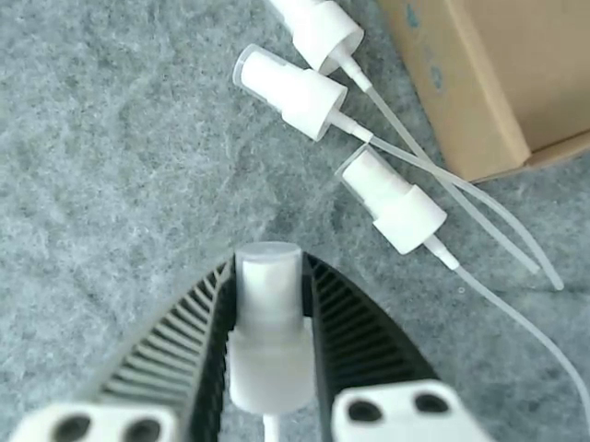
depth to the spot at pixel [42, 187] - 194 mm.
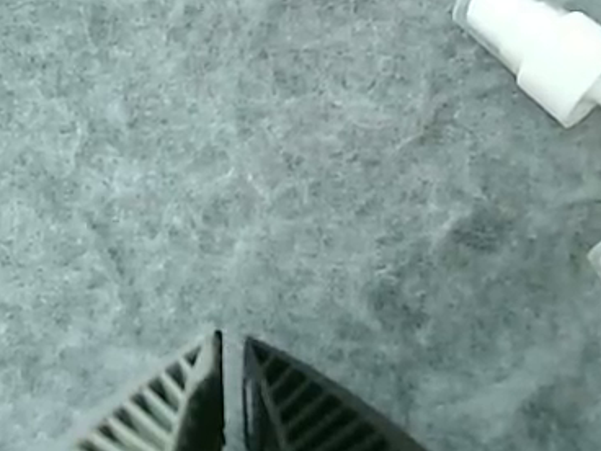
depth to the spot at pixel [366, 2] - 203 mm.
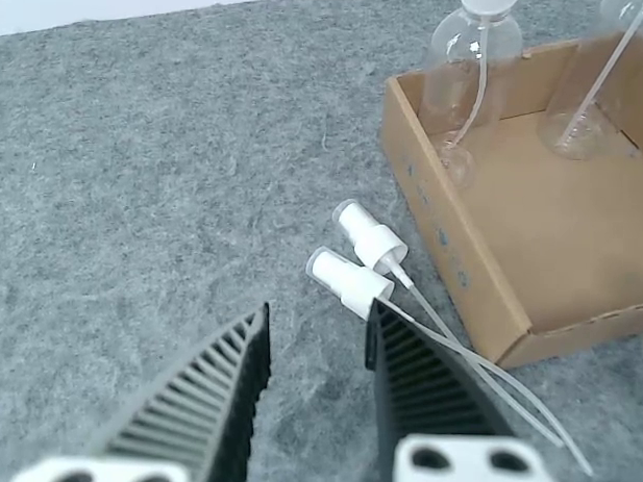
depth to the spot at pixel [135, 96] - 363 mm.
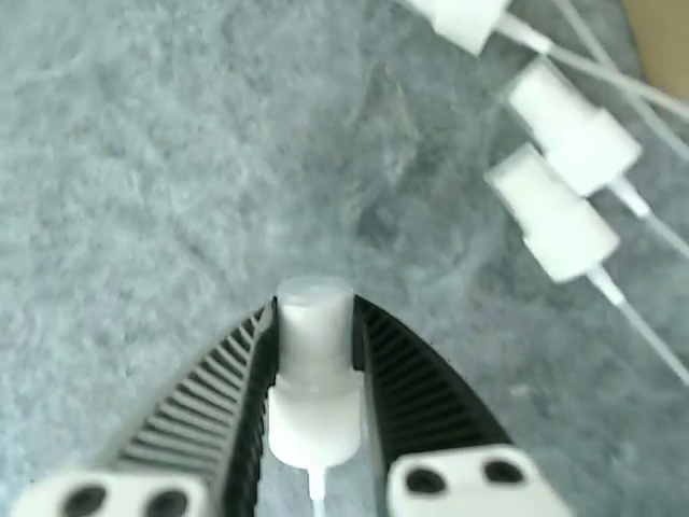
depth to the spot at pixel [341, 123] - 173 mm.
